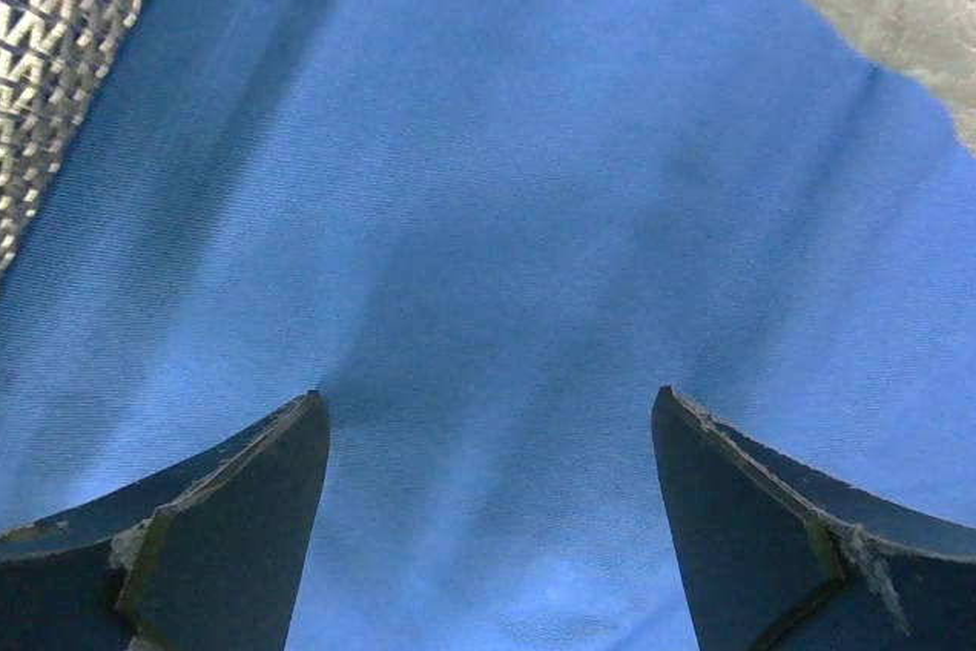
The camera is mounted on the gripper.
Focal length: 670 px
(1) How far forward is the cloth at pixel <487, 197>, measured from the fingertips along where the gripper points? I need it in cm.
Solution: 3.5 cm
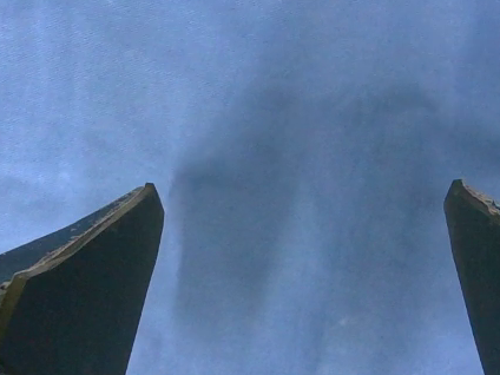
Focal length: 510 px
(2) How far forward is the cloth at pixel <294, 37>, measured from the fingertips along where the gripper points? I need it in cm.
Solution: 4.4 cm
